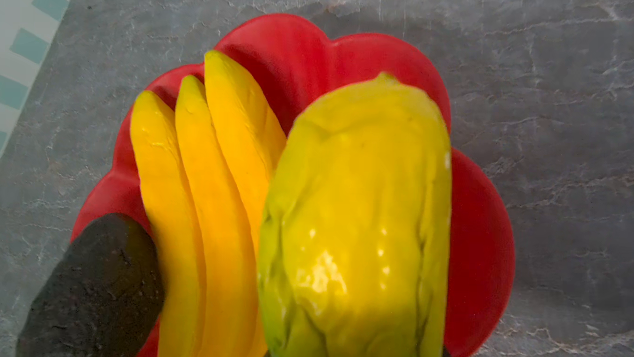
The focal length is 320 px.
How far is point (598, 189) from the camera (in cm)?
16.6
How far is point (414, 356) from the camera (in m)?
0.07
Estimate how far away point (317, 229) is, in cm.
6.2
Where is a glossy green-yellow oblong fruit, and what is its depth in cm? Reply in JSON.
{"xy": [353, 258], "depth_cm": 6.2}
